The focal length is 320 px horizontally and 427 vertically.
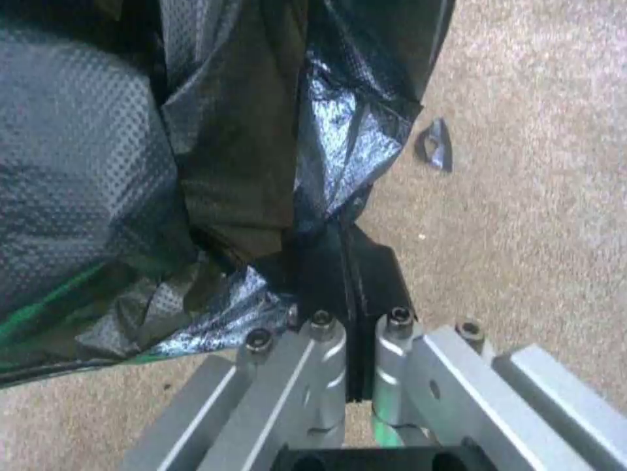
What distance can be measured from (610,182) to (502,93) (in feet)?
0.420

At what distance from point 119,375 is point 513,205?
1.442 ft

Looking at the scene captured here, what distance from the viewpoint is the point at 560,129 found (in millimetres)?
347

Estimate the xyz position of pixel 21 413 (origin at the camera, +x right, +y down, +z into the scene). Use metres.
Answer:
(-0.312, 0.141, 0.334)

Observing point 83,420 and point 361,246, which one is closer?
point 361,246

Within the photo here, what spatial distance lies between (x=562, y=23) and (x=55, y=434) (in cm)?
66.3

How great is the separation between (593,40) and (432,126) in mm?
203

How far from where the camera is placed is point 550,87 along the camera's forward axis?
1.179ft

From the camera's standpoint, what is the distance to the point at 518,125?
354 millimetres

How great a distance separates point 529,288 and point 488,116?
149 mm

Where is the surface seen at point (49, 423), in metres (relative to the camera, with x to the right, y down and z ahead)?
(-0.279, 0.147, 0.329)

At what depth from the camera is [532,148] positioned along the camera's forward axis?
346mm

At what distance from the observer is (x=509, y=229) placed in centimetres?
33.1

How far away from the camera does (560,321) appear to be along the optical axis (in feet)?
1.009

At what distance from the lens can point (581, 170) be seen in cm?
33.5

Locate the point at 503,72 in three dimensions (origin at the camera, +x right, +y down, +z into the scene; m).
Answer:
(0.221, -0.143, 0.370)

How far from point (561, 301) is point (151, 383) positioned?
420 mm

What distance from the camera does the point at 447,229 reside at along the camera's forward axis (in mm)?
339

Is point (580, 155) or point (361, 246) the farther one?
point (580, 155)

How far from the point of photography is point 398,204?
35.0 cm

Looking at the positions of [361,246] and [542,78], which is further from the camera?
[542,78]
